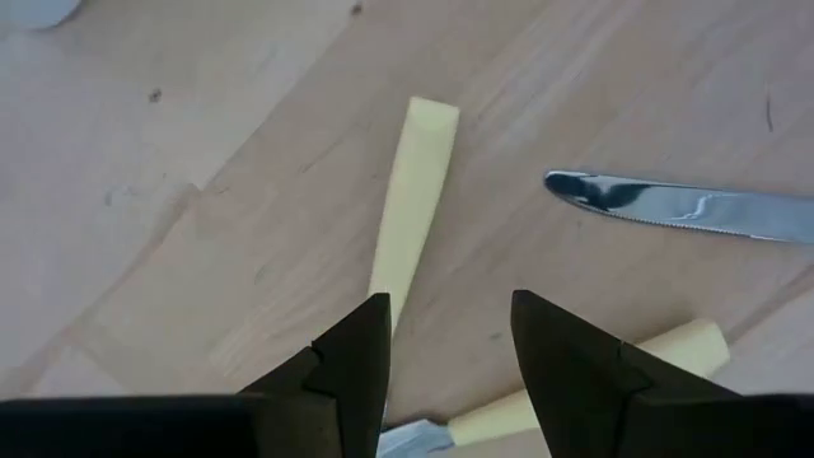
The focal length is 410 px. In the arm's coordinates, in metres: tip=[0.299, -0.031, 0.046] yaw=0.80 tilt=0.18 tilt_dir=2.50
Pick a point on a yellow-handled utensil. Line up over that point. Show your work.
Yellow-handled utensil: at (412, 201)
Where the gripper would land: (440, 263)
Error right in the image ~ -0.010 m
Error up in the image ~ 0.023 m
Image right, in the arm's axes = (cos(yaw), sin(yaw)) = (cos(0.80), sin(0.80)) = (0.697, 0.717)
Image up, in the arm's axes = (-sin(yaw), cos(yaw)) = (-0.717, 0.697)
Move = error right * image right + error up * image up = -0.010 * (0.697, 0.717) + 0.023 * (-0.717, 0.697) = (-0.023, 0.009) m
Goal = tip + move = (0.299, -0.031) + (-0.023, 0.009) = (0.276, -0.022) m
Distance to move = sqrt((-0.023)**2 + 0.009**2) = 0.025 m
Lined up before the move (within 0.02 m)? 0.025 >= 0.02, so no
